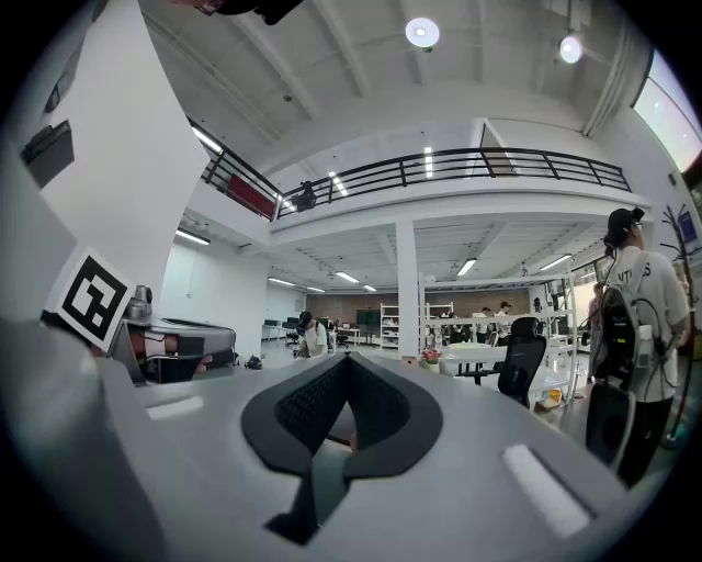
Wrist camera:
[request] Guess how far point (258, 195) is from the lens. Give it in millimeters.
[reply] 2772 millimeters
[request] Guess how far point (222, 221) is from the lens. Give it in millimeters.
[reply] 2038 millimeters
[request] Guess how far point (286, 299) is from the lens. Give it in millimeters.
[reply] 5722 millimeters
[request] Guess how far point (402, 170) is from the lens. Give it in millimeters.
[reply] 2159 millimeters
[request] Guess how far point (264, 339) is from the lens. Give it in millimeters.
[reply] 5716 millimeters
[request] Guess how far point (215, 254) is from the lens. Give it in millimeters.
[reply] 2805 millimeters
